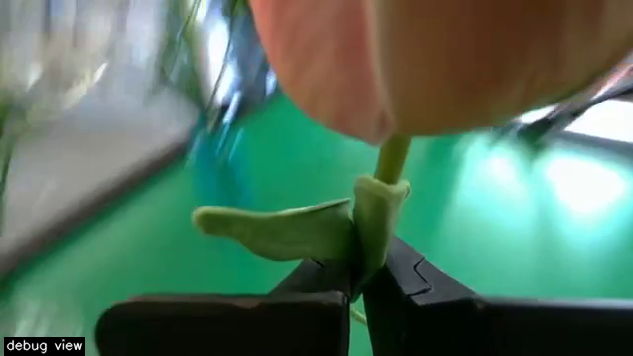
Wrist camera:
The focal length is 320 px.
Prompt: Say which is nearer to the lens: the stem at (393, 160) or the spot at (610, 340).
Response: The spot at (610, 340) is the nearer one.

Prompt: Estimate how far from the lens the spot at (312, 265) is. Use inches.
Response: I'd say 2.9 inches.

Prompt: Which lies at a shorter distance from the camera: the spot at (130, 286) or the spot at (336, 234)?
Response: Pretty sure it's the spot at (336, 234).

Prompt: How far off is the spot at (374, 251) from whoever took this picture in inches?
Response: Somewhere near 3.1 inches.

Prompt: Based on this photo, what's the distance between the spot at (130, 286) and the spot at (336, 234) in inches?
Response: Close to 15.2 inches.

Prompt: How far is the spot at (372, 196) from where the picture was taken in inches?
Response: Looks like 3.0 inches.

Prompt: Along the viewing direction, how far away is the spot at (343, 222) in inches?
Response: That's 3.2 inches.

